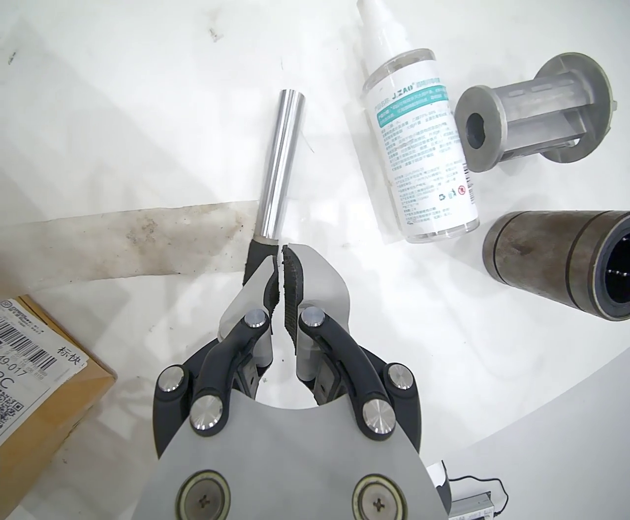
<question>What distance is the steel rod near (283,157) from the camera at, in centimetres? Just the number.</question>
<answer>15.2</answer>
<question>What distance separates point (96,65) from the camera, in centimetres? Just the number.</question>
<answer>15.0</answer>
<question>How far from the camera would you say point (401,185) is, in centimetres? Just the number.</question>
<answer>13.0</answer>
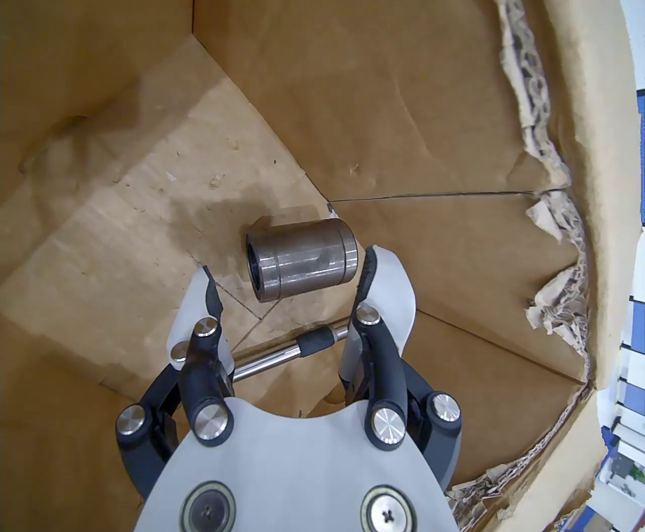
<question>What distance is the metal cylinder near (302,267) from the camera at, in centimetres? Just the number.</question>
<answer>15.2</answer>
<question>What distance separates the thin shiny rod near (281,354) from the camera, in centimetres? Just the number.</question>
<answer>19.7</answer>
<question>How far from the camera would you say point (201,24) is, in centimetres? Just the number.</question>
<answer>13.0</answer>
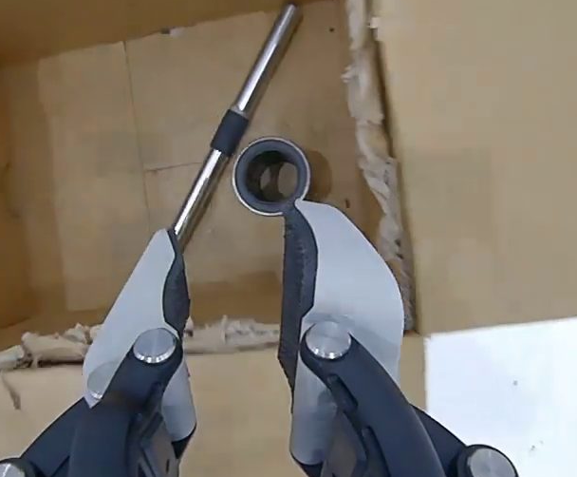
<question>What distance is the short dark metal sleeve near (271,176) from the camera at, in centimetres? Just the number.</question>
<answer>32.6</answer>
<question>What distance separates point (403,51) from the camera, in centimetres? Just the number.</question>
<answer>20.3</answer>
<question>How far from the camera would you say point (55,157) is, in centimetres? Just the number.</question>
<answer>38.0</answer>
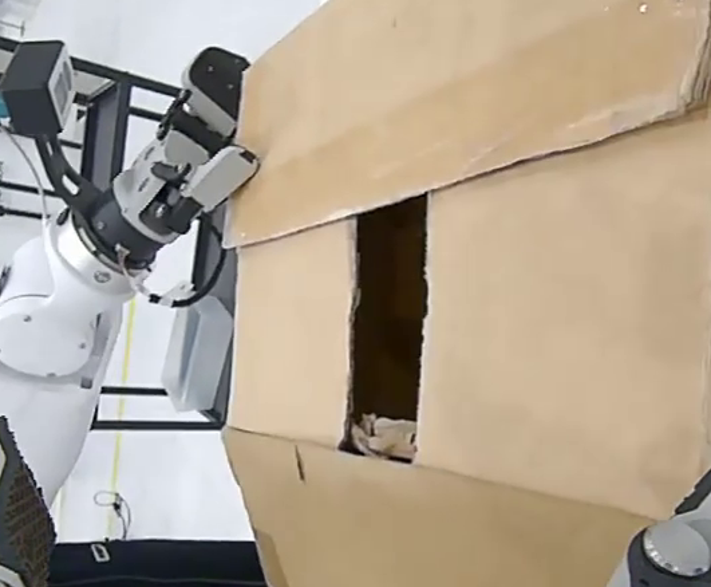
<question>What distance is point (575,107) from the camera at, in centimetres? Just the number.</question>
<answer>21.4</answer>
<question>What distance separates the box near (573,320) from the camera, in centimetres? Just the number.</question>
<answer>20.7</answer>
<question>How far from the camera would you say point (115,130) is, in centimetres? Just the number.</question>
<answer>137.8</answer>
